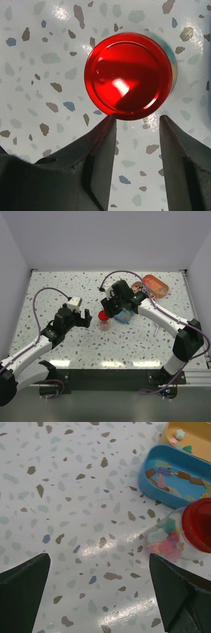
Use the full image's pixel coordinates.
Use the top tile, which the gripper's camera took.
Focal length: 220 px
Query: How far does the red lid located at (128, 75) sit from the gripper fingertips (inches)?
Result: about 1.2 inches
